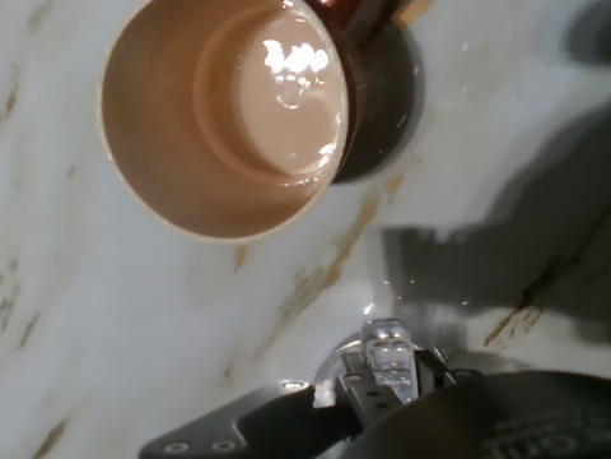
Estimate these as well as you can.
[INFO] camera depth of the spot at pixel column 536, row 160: 266 millimeters.
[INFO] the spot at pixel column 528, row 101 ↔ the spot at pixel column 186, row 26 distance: 152 millimeters.
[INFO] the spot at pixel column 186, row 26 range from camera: 215 millimeters.
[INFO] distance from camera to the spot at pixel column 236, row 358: 325 millimeters.
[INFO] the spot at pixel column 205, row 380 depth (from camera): 333 millimeters.
